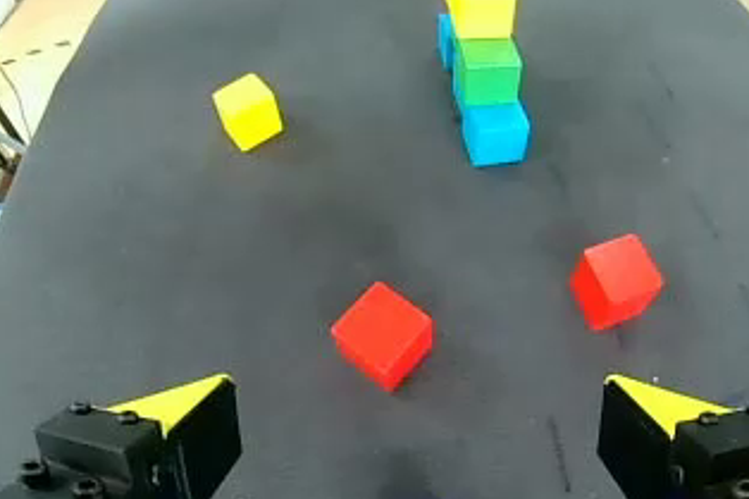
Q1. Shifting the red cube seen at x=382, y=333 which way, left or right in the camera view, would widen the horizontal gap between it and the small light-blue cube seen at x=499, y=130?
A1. left

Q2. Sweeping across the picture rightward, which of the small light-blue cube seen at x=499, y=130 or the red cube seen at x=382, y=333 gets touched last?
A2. the small light-blue cube

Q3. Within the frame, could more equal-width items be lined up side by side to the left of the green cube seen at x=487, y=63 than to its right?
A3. yes

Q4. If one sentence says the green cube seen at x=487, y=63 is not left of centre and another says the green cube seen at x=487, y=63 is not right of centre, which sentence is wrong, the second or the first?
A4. the second

